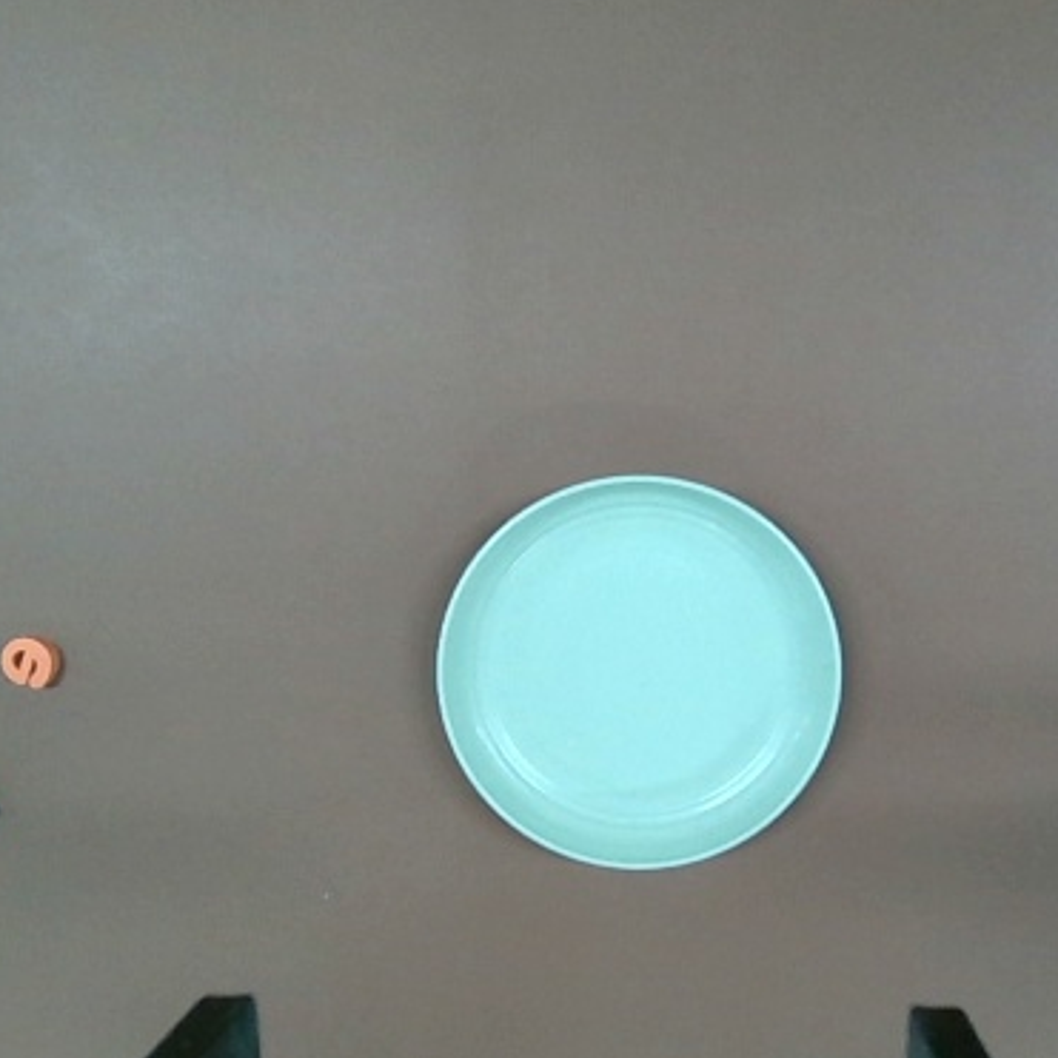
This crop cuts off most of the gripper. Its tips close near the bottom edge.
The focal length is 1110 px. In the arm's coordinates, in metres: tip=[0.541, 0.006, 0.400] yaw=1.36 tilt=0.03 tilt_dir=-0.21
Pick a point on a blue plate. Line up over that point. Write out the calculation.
Blue plate: pixel (637, 651)
Going straight down, the gripper lands at: (636, 625)
Error right in the picture ~ 0.001 m
Error up in the picture ~ -0.013 m
Picture right, in the arm's axes = (cos(yaw), sin(yaw)) = (cos(1.36), sin(1.36)) = (0.209, 0.978)
Picture up, in the arm's axes = (-sin(yaw), cos(yaw)) = (-0.978, 0.209)
Move = error right * picture right + error up * picture up = 0.001 * (0.209, 0.978) + (-0.013) * (-0.978, 0.209) = (0.013, -0.002) m
Goal = tip + move = (0.541, 0.006) + (0.013, -0.002) = (0.554, 0.004) m
Length of the move = sqrt(0.013**2 + (-0.002)**2) = 0.013 m
Lined up already (within 0.02 m)? 0.013 < 0.02, so yes
